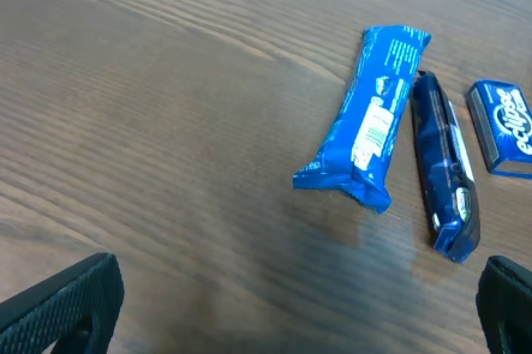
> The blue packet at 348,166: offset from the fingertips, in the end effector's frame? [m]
0.029 to the right, 0.037 down and 0.117 forward
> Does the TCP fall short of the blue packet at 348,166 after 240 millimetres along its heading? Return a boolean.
False
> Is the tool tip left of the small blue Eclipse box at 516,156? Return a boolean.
True
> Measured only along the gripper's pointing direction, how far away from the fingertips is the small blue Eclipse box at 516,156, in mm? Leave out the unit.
162
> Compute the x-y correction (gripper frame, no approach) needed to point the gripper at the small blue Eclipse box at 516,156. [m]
0.151 to the right and 0.056 down
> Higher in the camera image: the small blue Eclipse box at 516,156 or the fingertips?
The small blue Eclipse box at 516,156
